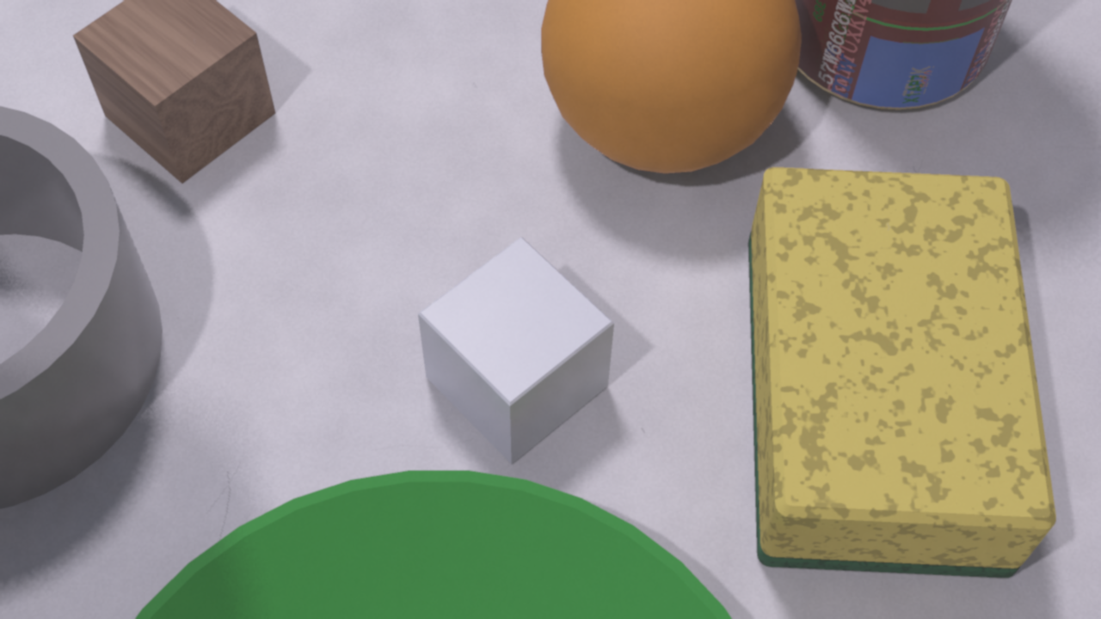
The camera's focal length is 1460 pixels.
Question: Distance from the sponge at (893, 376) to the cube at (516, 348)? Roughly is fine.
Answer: Straight line: 9 cm.

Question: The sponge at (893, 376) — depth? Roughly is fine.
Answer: Looks like 35 cm.

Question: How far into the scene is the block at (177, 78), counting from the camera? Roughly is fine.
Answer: Looks like 39 cm.

